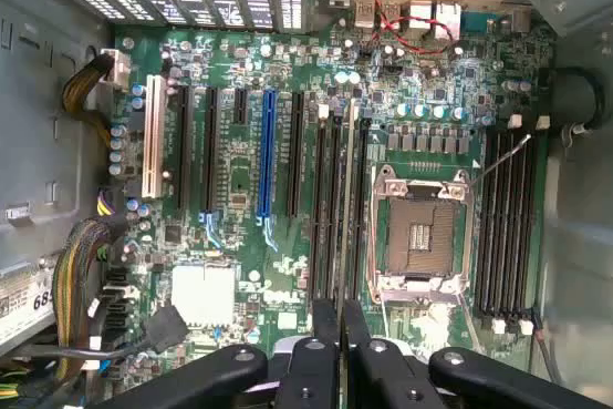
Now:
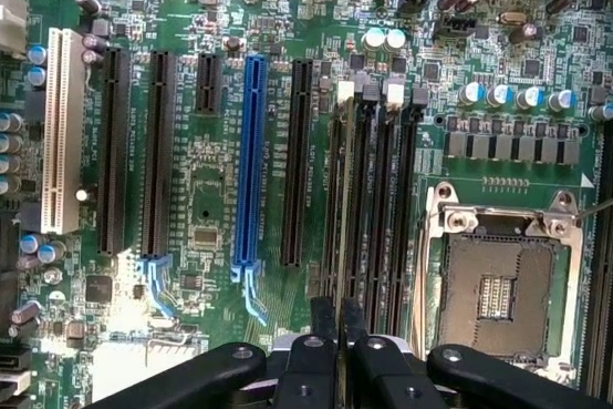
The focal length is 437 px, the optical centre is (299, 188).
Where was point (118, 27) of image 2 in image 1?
[185, 71]
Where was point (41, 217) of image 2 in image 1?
[142, 188]
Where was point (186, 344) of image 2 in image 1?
[227, 267]
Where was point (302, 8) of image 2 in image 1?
[297, 59]
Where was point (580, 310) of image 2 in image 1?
[473, 245]
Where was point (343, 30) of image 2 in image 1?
[323, 72]
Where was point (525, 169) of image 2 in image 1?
[437, 156]
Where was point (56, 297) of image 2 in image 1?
[146, 239]
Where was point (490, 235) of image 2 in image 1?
[416, 197]
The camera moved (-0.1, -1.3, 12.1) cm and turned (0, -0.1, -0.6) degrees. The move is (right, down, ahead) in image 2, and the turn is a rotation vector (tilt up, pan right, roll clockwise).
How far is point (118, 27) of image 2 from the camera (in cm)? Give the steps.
In image 1: (185, 71)
Lens distortion: small
Without the rotation = (185, 71) rotated by (0, 0.1, 0.6) degrees = (187, 70)
Disparity in x = 187 - 118 = 69 px
Pixels from centre = 187 - 299 = -112 px
Depth = (focal length * move right - pixels from centre * move ahead) / disparity = (437 * (-0.1) - (-112) * 12.1) / 69 = (-43.7 - (-1355.2)) / 69 = 1311.5 / 69 = 19.0 cm
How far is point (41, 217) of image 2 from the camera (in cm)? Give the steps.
In image 1: (142, 188)
Lens distortion: small
Without the rotation = (142, 188) rotated by (0, 0.1, 0.6) degrees = (143, 186)
Disparity in x = 143 - 41 = 102 px
Pixels from centre = 143 - 299 = -156 px
Depth = (focal length * move right - pixels from centre * move ahead) / disparity = (437 * (-0.1) - (-156) * 12.1) / 102 = (-43.7 - (-1887.6)) / 102 = 1843.9 / 102 = 18.1 cm
